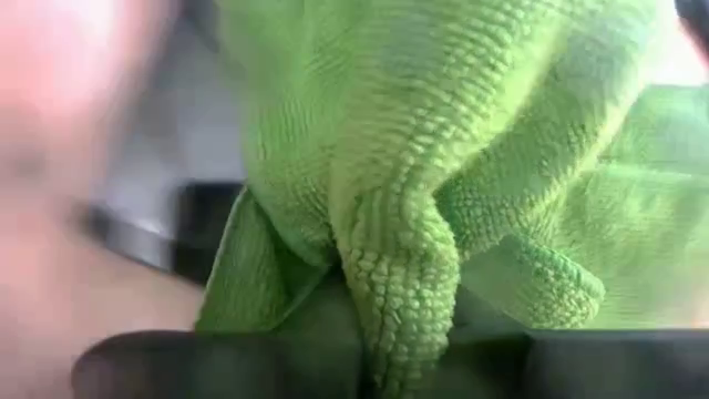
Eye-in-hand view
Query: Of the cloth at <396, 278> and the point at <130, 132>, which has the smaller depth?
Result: the cloth at <396, 278>
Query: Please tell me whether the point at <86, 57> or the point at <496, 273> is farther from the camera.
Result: the point at <86, 57>
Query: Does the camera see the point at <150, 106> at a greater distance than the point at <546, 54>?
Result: yes
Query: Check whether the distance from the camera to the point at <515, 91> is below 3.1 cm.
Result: no
